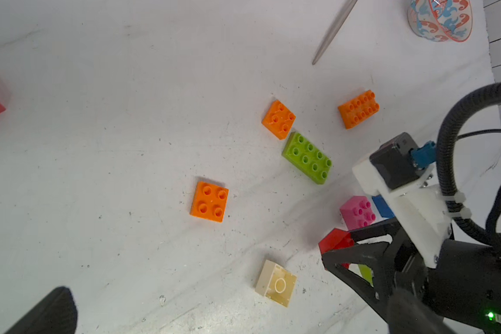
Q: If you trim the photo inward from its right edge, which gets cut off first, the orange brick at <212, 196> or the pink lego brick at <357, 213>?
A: The pink lego brick
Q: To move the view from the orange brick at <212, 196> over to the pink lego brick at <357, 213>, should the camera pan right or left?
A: Right
